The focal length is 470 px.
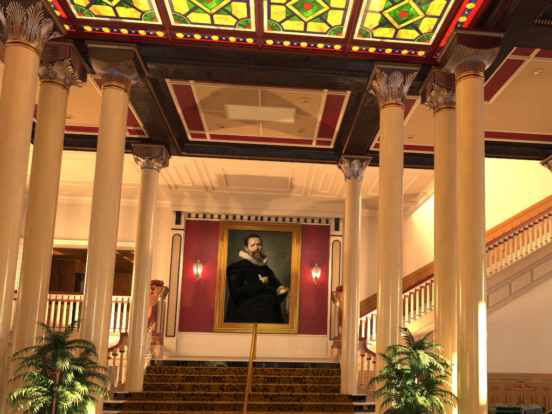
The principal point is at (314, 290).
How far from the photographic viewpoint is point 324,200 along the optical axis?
14.3 meters

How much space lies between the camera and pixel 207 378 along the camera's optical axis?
9.68 m

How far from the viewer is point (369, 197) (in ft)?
45.7

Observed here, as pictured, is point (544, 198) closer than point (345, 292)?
No

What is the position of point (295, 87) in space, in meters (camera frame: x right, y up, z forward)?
(-0.35, 3.43, 7.92)

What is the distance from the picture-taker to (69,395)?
194 inches

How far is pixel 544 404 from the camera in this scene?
11137 millimetres

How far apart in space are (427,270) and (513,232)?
394 centimetres

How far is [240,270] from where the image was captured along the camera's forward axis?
47.2 feet

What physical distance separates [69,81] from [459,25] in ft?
17.7

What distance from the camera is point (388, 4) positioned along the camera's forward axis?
19.5 feet

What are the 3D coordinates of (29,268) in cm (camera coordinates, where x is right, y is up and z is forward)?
(-365, 29, 604)

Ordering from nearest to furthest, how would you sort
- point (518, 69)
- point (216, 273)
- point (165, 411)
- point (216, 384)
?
point (518, 69) → point (165, 411) → point (216, 384) → point (216, 273)

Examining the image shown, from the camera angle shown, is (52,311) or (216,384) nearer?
(216,384)

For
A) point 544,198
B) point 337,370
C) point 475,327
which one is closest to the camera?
point 475,327

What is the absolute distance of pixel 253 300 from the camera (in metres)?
14.3

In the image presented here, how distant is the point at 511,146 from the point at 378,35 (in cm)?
472

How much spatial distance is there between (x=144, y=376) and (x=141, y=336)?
0.95 metres

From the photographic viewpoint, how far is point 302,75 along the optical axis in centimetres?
702

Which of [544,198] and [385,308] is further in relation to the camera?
[544,198]

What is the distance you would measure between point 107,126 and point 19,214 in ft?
5.63

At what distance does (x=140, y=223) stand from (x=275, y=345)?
242 inches

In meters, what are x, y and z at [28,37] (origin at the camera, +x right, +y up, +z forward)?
(-3.43, 3.01, 5.58)
